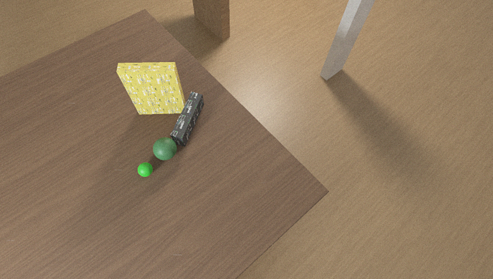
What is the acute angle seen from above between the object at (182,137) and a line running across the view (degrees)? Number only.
74

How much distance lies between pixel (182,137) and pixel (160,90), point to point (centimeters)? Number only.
16

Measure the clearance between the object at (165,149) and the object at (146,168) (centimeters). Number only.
3

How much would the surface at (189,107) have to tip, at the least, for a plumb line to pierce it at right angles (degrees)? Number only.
0

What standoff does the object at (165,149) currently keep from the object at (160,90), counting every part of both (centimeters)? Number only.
12

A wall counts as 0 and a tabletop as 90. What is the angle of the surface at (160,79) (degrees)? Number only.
0

